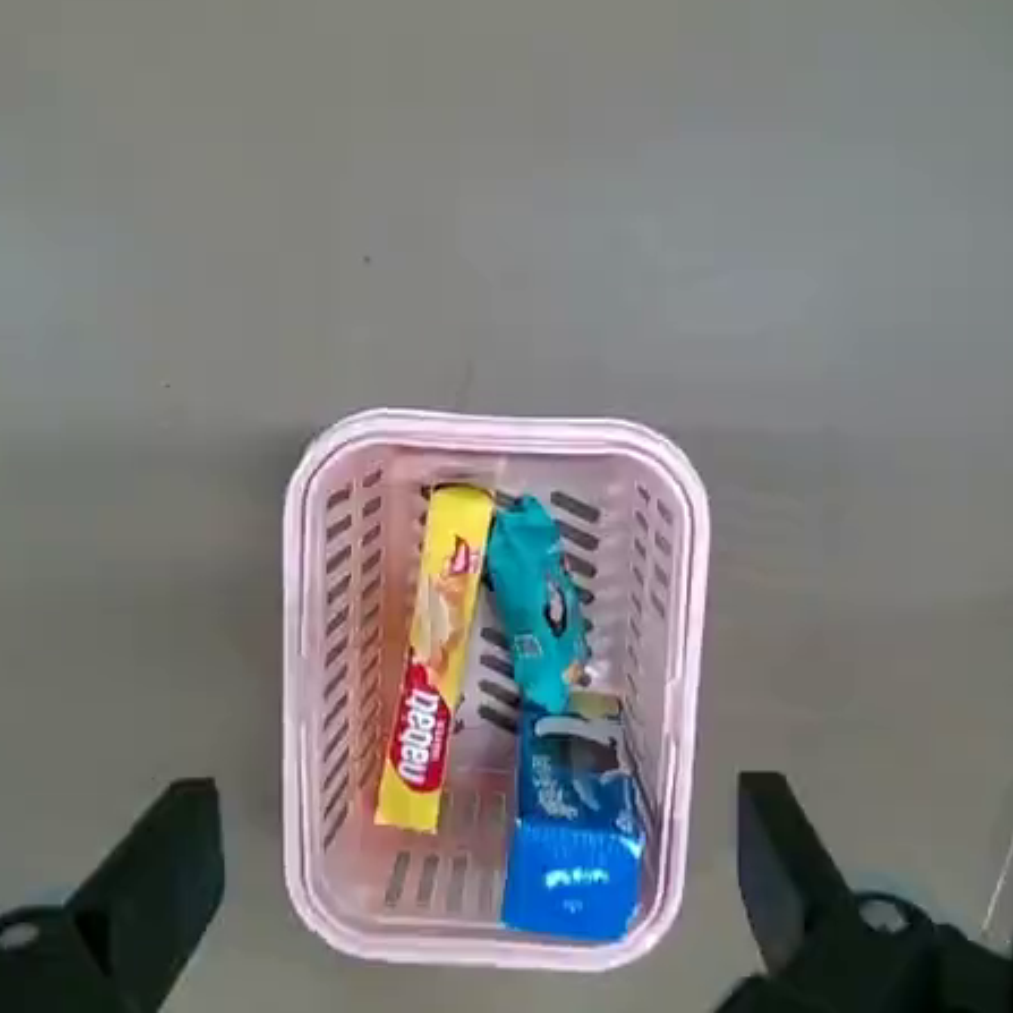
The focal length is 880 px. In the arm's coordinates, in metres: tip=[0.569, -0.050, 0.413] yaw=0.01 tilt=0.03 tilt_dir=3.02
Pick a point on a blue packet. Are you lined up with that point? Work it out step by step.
Blue packet: at (567, 862)
Going straight down, the gripper lands at: (541, 487)
Gap right in the picture ≈ 0.014 m
Gap up in the picture ≈ -0.151 m
Picture right, in the arm's axes = (cos(yaw), sin(yaw)) = (cos(0.01), sin(0.01)) = (1.000, 0.010)
Picture up, in the arm's axes = (-sin(yaw), cos(yaw)) = (-0.010, 1.000)
Move = gap right × picture right + gap up × picture up = 0.014 × (1.000, 0.010) + (-0.151) × (-0.010, 1.000) = (0.016, -0.151) m
New position = tip + move = (0.569, -0.050) + (0.016, -0.151) = (0.585, -0.201) m
Length of the move = √(0.016² + (-0.151)²) = 0.152 m
Lined up (within 0.02 m)? 0.152 ≥ 0.02, so no
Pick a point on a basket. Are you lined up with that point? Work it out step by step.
Basket: at (499, 424)
Going straight down, the gripper lands at: (541, 487)
Gap right in the picture ≈ -0.016 m
Gap up in the picture ≈ 0.048 m
Picture right, in the arm's axes = (cos(yaw), sin(yaw)) = (cos(0.01), sin(0.01)) = (1.000, 0.010)
Picture up, in the arm's axes = (-sin(yaw), cos(yaw)) = (-0.010, 1.000)
Move = gap right × picture right + gap up × picture up = -0.016 × (1.000, 0.010) + 0.048 × (-0.010, 1.000) = (-0.016, 0.048) m
New position = tip + move = (0.569, -0.050) + (-0.016, 0.048) = (0.553, -0.002) m
Length of the move = √((-0.016)² + 0.048²) = 0.051 m
Lined up (within 0.02 m)? 0.051 ≥ 0.02, so no
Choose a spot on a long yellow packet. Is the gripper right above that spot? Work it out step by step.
Long yellow packet: at (424, 662)
Going straight down, the gripper lands at: (541, 487)
Gap right in the picture ≈ -0.062 m
Gap up in the picture ≈ -0.083 m
Picture right, in the arm's axes = (cos(yaw), sin(yaw)) = (cos(0.01), sin(0.01)) = (1.000, 0.010)
Picture up, in the arm's axes = (-sin(yaw), cos(yaw)) = (-0.010, 1.000)
Move = gap right × picture right + gap up × picture up = -0.062 × (1.000, 0.010) + (-0.083) × (-0.010, 1.000) = (-0.061, -0.084) m
New position = tip + move = (0.569, -0.050) + (-0.061, -0.084) = (0.508, -0.134) m
Length of the move = √((-0.061)² + (-0.084)²) = 0.104 m
Lined up (within 0.02 m)? 0.104 ≥ 0.02, so no
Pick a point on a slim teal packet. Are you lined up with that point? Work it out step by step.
Slim teal packet: at (538, 606)
Going straight down, the gripper lands at: (541, 487)
Gap right in the picture ≈ -0.002 m
Gap up in the picture ≈ -0.065 m
Picture right, in the arm's axes = (cos(yaw), sin(yaw)) = (cos(0.01), sin(0.01)) = (1.000, 0.010)
Picture up, in the arm's axes = (-sin(yaw), cos(yaw)) = (-0.010, 1.000)
Move = gap right × picture right + gap up × picture up = -0.002 × (1.000, 0.010) + (-0.065) × (-0.010, 1.000) = (-0.001, -0.065) m
New position = tip + move = (0.569, -0.050) + (-0.001, -0.065) = (0.568, -0.115) m
Length of the move = √((-0.001)² + (-0.065)²) = 0.065 m
Lined up (within 0.02 m)? 0.065 ≥ 0.02, so no
